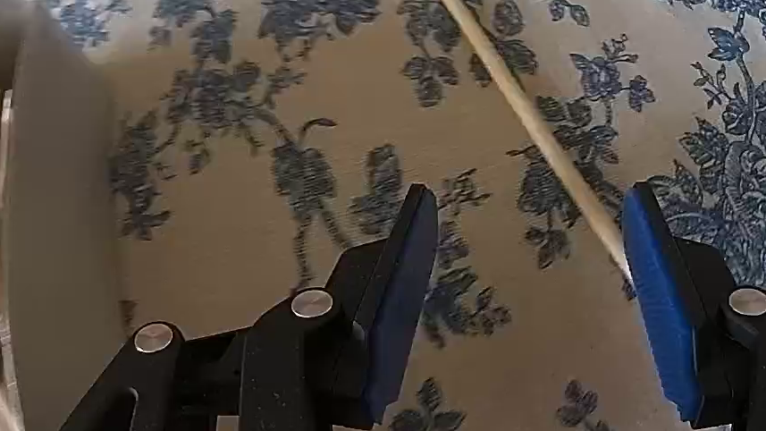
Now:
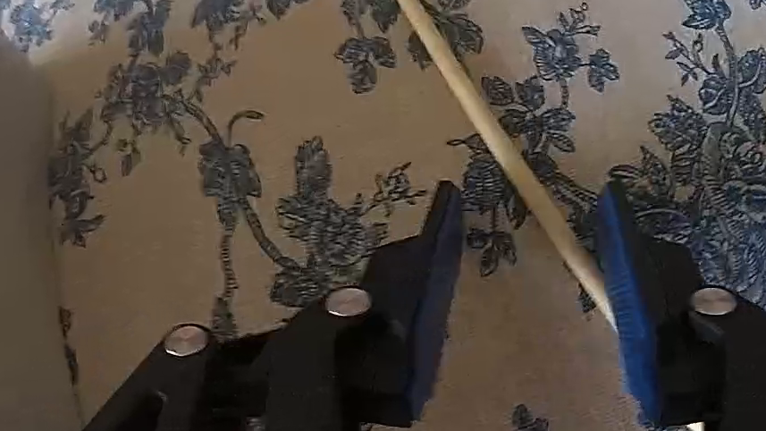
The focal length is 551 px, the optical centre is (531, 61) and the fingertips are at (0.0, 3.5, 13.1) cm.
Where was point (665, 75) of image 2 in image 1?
[693, 100]
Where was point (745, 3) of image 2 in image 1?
[762, 38]
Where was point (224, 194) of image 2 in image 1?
[298, 194]
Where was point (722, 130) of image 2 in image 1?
[742, 148]
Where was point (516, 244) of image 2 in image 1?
[569, 241]
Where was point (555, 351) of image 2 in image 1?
[602, 335]
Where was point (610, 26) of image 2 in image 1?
[646, 55]
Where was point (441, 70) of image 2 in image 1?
[501, 89]
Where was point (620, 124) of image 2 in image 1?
[656, 141]
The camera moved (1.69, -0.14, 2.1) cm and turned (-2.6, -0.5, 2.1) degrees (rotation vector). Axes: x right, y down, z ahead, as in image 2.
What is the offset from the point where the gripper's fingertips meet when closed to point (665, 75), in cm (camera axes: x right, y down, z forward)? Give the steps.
Match in image 1: (693, 100)
Lens distortion: too large to triangulate
Depth by eye ≈ 15.4 cm
Right of the camera = (x - centre x) × depth / focal length = (665 - 531) × 15.4 / 551 = 3.7 cm
Down from the camera = (y - centre y) × depth / focal length = (75 - 61) × 15.4 / 551 = 0.4 cm
From the fingertips = (right, down, depth) - fingertips = (3.7, 0.4, 15.4) - (0.0, 3.5, 13.1) = (3.7, -3.1, 2.3) cm
Would the fingertips close on that exact spot? no
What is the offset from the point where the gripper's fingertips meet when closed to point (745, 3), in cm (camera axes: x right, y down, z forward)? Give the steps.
Match in image 1: (762, 38)
Lens distortion: too large to triangulate
Depth by eye ≈ 17.0 cm
Right of the camera ≈ 7.0 cm
Down from the camera ≈ -1.9 cm
From the fingertips = (right, down, depth) - fingertips = (7.0, -1.9, 17.0) - (0.0, 3.5, 13.1) = (7.0, -5.4, 3.9) cm
Would the fingertips close on that exact spot? no
